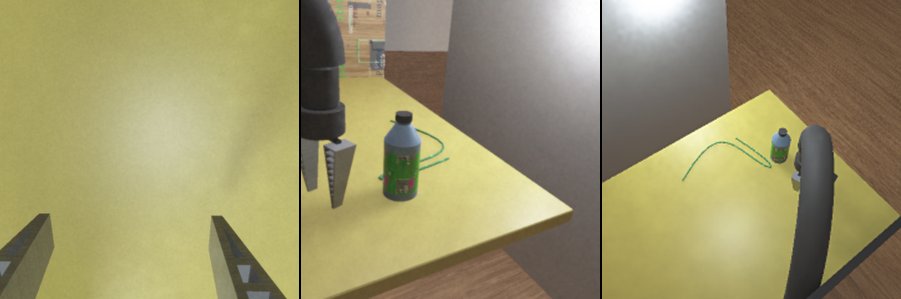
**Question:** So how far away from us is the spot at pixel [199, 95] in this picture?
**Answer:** Roughly 0.127m

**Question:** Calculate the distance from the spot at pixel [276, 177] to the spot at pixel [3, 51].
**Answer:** Roughly 0.123m

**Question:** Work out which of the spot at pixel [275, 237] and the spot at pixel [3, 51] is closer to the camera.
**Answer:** The spot at pixel [3, 51]

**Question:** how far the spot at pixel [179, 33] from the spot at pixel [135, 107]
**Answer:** Roughly 0.033m

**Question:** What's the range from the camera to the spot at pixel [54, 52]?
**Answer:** Roughly 0.122m

